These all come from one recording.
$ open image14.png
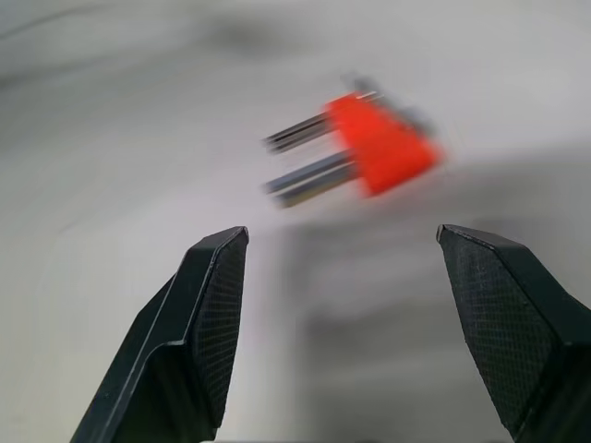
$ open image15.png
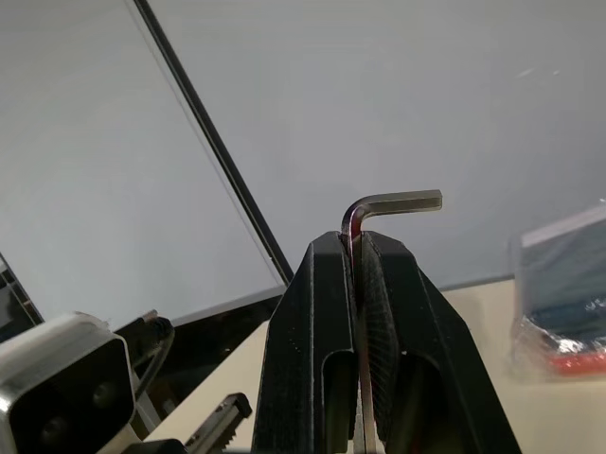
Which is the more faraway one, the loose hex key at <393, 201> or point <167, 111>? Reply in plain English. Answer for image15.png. Point <167, 111> is further away.
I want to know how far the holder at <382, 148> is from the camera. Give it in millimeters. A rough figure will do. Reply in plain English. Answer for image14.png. Its depth is about 138mm.
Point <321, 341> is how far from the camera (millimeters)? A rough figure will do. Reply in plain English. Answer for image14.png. The depth is 102mm.
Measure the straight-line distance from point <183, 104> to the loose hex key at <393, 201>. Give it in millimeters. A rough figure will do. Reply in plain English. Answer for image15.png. Straight line: 912mm.
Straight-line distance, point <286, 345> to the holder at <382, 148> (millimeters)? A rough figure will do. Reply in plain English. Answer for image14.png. Somewhere around 80mm.
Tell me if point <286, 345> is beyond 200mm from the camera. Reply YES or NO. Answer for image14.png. NO.
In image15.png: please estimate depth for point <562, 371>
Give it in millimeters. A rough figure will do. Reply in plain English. The depth is 332mm.
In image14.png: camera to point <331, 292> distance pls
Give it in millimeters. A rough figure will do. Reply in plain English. That's 111mm.
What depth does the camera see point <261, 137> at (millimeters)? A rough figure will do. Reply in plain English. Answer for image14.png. That's 149mm.
